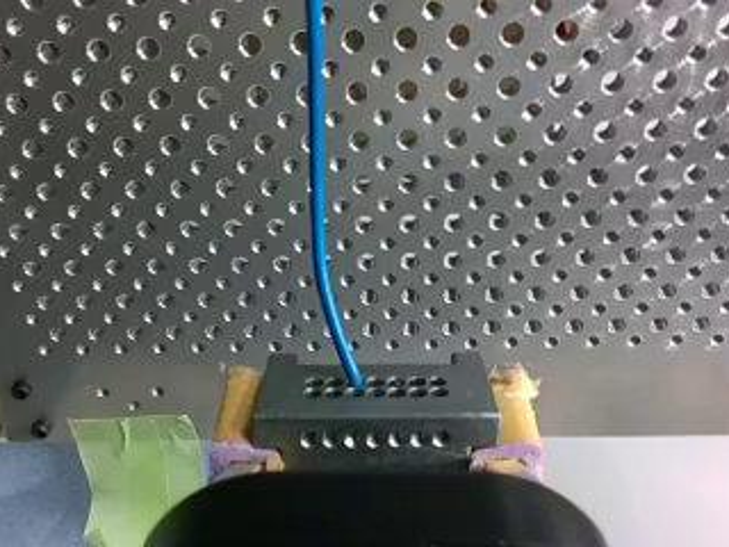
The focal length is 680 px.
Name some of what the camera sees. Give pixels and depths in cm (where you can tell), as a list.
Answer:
- thin blue cable (322,206)
- black rectangular connector (374,415): 10.0 cm

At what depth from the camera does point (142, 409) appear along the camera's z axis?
1.240 ft

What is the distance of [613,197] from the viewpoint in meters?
0.300

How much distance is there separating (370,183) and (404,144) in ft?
0.075

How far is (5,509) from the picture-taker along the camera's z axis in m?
0.444

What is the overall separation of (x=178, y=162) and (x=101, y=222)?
51 mm

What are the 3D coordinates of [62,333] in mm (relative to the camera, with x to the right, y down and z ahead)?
(-154, 31, 352)

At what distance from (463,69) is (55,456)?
13.28 inches

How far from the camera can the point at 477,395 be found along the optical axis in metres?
0.105

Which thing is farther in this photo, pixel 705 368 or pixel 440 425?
pixel 705 368

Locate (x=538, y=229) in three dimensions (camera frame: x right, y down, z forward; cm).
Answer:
(7.8, -2.0, 30.7)

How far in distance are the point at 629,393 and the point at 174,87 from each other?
0.268m

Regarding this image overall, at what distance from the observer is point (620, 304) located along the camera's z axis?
12.89 inches

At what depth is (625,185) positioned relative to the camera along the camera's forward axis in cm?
29.4

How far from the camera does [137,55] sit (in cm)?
26.9

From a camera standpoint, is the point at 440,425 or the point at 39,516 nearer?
the point at 440,425

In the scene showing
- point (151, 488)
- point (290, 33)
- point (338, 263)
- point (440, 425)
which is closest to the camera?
point (440, 425)

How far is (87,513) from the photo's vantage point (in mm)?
440
